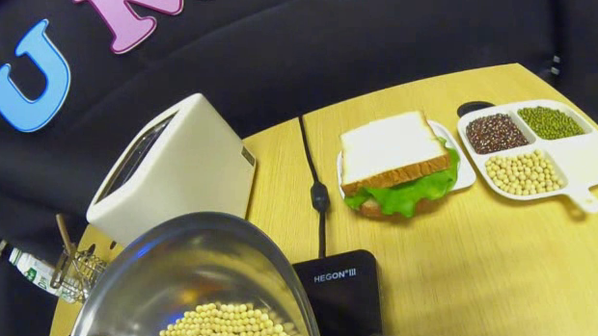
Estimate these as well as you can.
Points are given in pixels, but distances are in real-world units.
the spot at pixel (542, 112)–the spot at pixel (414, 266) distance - 27.0 centimetres
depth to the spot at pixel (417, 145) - 28.2 centimetres
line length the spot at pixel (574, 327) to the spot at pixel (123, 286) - 38.0 centimetres
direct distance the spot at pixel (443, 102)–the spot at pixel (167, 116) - 39.0 centimetres
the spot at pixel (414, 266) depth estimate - 23.6 centimetres
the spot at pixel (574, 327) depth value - 12.5 centimetres
